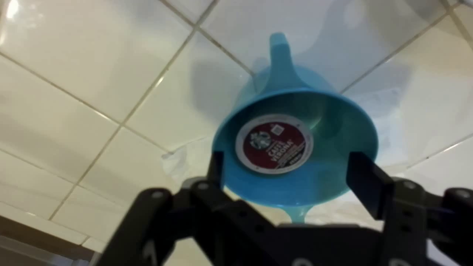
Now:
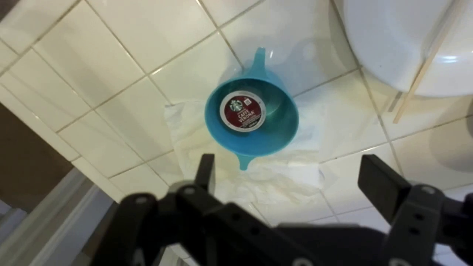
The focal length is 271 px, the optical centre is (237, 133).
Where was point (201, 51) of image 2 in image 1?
[183, 69]
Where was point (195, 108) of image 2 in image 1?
[203, 148]
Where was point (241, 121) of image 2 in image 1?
[275, 159]
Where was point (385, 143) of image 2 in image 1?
out of view
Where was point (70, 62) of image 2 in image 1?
[22, 139]
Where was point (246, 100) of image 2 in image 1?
[274, 128]
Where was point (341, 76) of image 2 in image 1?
[418, 36]
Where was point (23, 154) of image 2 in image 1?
hidden
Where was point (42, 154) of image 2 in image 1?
hidden
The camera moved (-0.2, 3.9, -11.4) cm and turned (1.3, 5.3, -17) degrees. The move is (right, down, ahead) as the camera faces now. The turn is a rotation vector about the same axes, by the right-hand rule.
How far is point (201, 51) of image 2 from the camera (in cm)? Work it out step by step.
In image 1: (183, 69)
Lens distortion: small
Without the rotation = (183, 69) rotated by (-1.3, -5.3, 17) degrees = (178, 57)
Disparity in x = 178 - 201 = -23 px
Pixels from centre = 178 - 237 = -59 px
Depth = (focal length * move right - pixels from centre * move ahead) / disparity = (271 * (-0.2) - (-59) * (-11.4)) / (-23) = (-54.2 - 672.6) / (-23) = -726.8 / (-23) = 31.6 cm
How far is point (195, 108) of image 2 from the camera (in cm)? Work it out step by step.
In image 1: (203, 148)
Lens distortion: small
Without the rotation = (203, 148) rotated by (-1.3, -5.3, 17) degrees = (174, 140)
Disparity in y = 140 - 108 = 32 px
Pixels from centre = 140 - 133 = 7 px
Depth = (focal length * move down - pixels from centre * move ahead) / disparity = (271 * 3.9 - 7 * (-11.4)) / 32 = (1056.9 - (-79.8)) / 32 = 1136.7 / 32 = 35.5 cm
